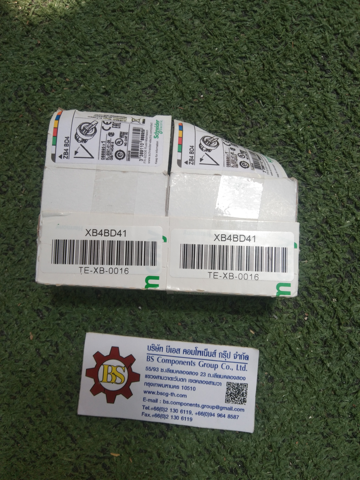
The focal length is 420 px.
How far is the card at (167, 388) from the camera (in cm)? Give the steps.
Opposite edges: (82, 373), (256, 390)
True size: about 9.0 cm
Size in the image = sqrt((256 - 82)^2 + (390 - 373)^2) = 175 px
Distance from the camera = focal length * true size / size in the image = 420 * 9.0 / 175 = 21.6 cm
